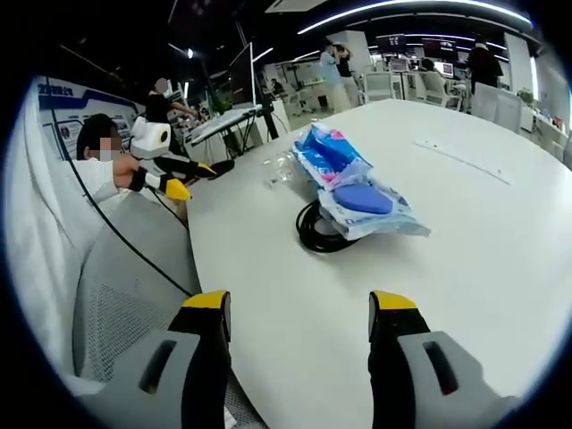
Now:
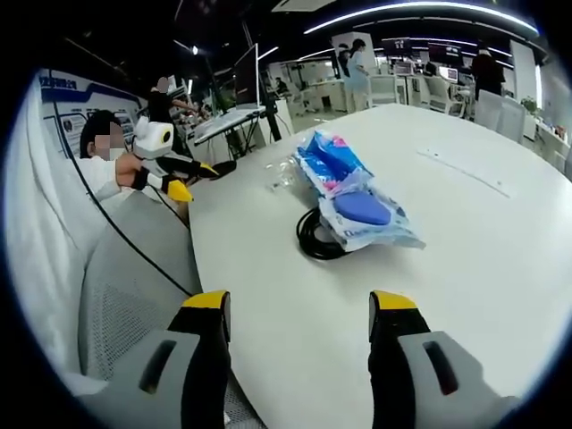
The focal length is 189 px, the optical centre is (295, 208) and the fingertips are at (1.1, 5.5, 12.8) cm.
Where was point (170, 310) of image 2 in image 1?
[169, 310]
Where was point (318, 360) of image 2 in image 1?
[321, 357]
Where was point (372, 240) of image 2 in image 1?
[374, 229]
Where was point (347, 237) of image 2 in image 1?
[348, 225]
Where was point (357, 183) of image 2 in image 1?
[356, 175]
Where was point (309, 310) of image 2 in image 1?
[311, 305]
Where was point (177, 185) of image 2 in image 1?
[175, 183]
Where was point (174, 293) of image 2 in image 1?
[173, 293]
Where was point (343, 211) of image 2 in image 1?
[343, 201]
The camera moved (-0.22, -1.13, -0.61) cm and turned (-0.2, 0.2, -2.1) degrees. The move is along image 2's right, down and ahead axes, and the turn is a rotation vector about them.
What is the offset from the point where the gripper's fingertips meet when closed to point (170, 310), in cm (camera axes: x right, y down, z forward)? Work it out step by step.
In image 1: (169, 310)
Lens distortion: too large to triangulate
Depth ≈ 20.2 cm
Right of the camera ≈ -18.5 cm
Down from the camera ≈ 15.1 cm
From the fingertips = (right, down, depth) − fingertips = (-18.5, 15.1, 20.2) − (1.1, 5.5, 12.8) = (-19.6, 9.6, 7.4) cm
Would the fingertips close on that exact spot? no
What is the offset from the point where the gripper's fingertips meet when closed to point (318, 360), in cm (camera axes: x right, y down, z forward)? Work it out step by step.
In image 1: (321, 357)
Lens distortion: too large to triangulate
Depth ≈ 14.9 cm
Right of the camera ≈ 2.4 cm
Down from the camera ≈ 15.9 cm
From the fingertips = (right, down, depth) − fingertips = (2.4, 15.9, 14.9) − (1.1, 5.5, 12.8) = (1.3, 10.4, 2.1) cm
Would the fingertips close on that exact spot? no
